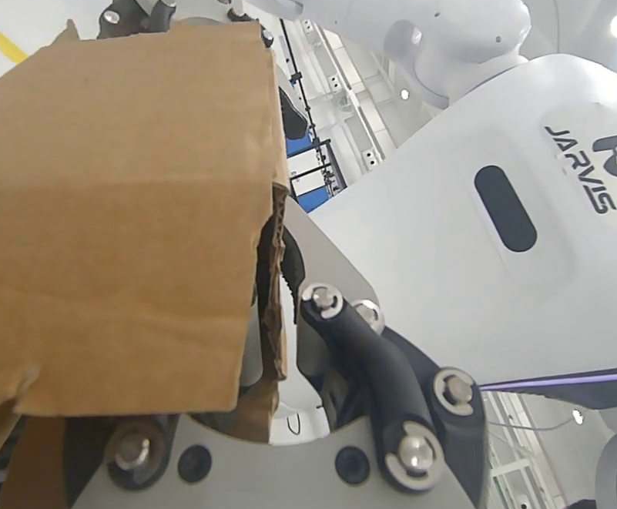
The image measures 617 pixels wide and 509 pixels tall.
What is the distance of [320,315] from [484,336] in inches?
9.49

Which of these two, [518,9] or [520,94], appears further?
[518,9]

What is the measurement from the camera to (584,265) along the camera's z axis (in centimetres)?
24.5

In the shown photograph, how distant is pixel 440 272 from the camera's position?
12.10 inches

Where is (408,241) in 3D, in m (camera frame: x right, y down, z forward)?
(0.087, -0.012, 0.329)

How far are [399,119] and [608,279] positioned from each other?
575.0 centimetres

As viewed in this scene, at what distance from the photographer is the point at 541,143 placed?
263mm

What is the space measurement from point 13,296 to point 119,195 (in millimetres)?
21

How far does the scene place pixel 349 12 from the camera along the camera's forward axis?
41.8cm

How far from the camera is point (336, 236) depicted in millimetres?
376

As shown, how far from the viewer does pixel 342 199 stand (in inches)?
15.61

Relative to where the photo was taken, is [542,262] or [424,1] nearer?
[542,262]

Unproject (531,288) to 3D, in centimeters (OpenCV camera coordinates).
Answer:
(15.3, 2.3, 26.7)

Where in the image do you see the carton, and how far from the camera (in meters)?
(52, 224), 0.053 meters

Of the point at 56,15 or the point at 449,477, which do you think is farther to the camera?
the point at 56,15

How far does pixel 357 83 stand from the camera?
561.6cm

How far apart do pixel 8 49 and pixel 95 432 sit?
1.792m

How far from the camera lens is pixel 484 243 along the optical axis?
0.289 metres
